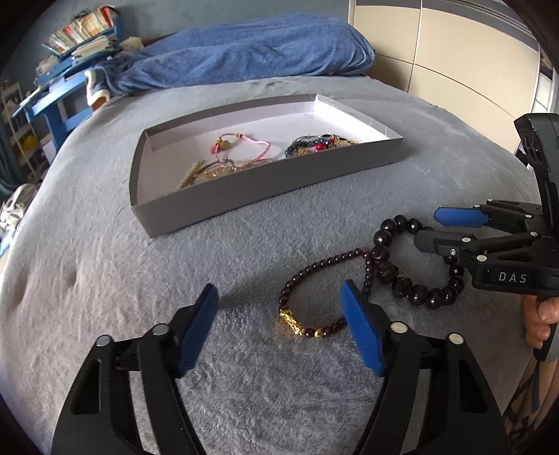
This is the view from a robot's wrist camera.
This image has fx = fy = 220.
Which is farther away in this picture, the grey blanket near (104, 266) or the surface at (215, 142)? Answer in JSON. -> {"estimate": "surface at (215, 142)"}
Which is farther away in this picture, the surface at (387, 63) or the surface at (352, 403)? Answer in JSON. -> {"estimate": "surface at (387, 63)"}
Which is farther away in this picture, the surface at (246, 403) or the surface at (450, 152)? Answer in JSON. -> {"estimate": "surface at (450, 152)"}
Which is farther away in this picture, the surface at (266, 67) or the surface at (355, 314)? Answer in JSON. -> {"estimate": "surface at (266, 67)"}
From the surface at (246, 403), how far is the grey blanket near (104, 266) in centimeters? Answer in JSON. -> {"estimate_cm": 14.8}
